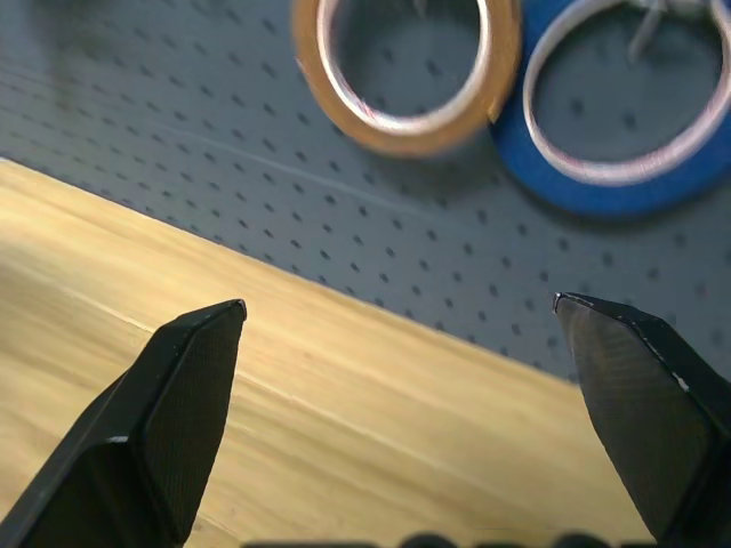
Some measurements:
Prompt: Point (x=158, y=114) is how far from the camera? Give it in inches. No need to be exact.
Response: 12 in

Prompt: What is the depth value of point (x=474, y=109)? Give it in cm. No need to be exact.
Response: 19 cm

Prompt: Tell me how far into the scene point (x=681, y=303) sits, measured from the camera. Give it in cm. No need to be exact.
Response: 23 cm

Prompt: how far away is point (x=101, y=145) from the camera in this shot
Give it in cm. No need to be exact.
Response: 34 cm

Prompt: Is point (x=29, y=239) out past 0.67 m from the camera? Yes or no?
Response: no

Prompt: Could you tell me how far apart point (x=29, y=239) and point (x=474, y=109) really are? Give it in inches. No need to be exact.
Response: 13 in

